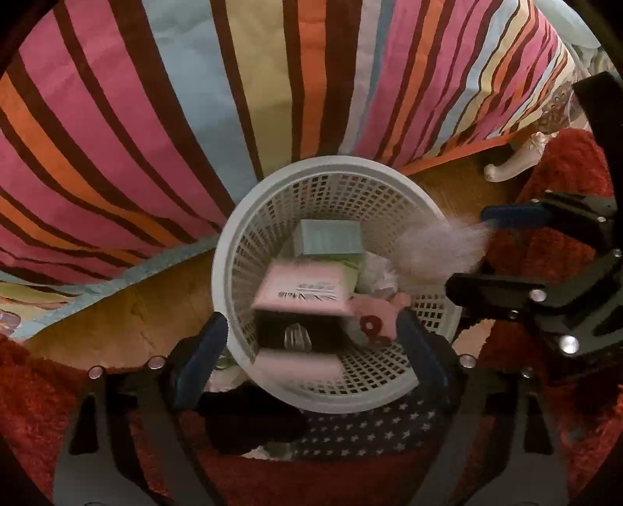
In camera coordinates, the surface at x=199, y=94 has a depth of 0.100 metres.
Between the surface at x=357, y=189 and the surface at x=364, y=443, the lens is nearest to the surface at x=364, y=443.
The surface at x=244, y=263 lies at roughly 0.233 metres from the camera.
